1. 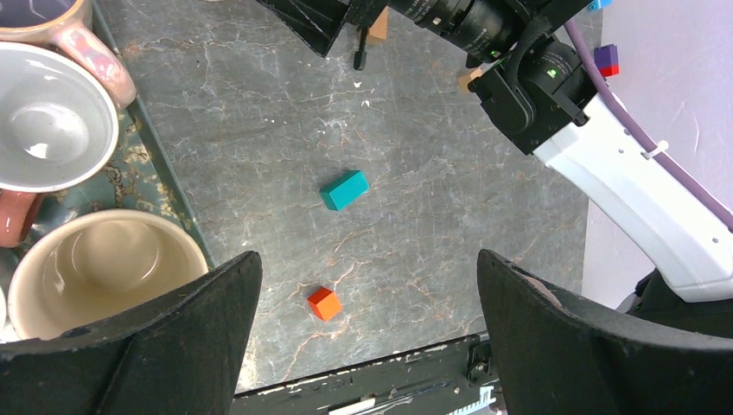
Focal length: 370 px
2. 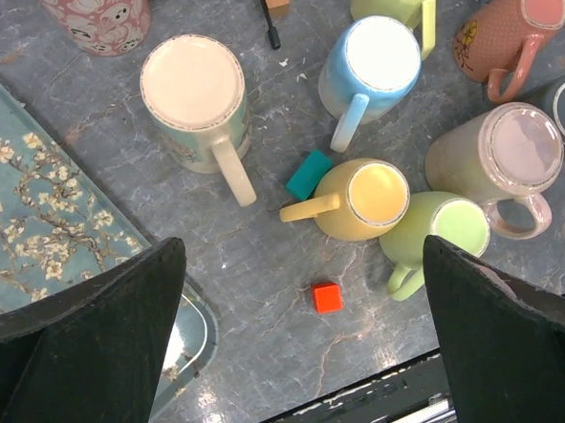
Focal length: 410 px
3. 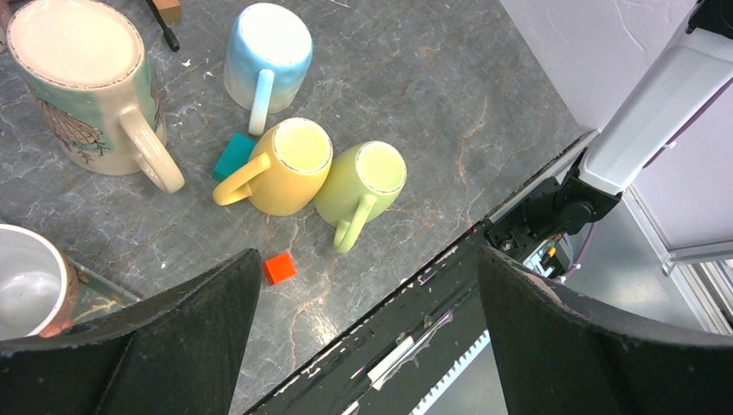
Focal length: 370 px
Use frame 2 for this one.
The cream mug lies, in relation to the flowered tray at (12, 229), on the right side of it in the image.
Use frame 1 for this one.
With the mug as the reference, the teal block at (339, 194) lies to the right in the picture.
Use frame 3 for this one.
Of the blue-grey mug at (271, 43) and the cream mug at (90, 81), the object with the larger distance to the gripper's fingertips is the blue-grey mug.
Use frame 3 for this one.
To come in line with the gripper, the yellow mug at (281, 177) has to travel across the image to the right.
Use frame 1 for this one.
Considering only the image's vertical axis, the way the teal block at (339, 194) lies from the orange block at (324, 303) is up.
